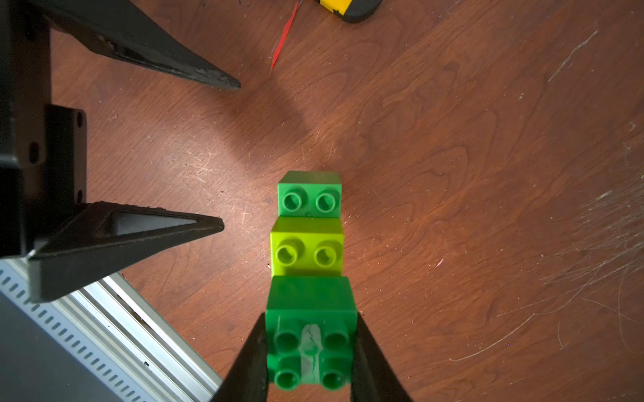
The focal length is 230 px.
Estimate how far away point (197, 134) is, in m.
0.234
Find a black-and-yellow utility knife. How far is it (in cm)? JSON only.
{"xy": [347, 13], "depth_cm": 19.3}
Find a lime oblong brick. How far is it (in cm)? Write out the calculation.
Position in the image: (307, 240)
Opposite edges: (270, 245), (343, 246)
Apparent span = sqrt((343 - 270)^2 + (246 - 245)^2) = 73 px
Actual span: about 3.1 cm
Depth = focal length * actual span / apparent span = 230 * 3.1 / 73 = 9.8 cm
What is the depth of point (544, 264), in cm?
26.9
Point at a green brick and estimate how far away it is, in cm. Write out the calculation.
Position in the image: (312, 312)
Opposite edges: (266, 333), (355, 333)
Apparent span = 355 - 266 = 89 px
Actual span: about 3.1 cm
Depth = focal length * actual span / apparent span = 230 * 3.1 / 89 = 8.0 cm
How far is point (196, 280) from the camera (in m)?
0.280
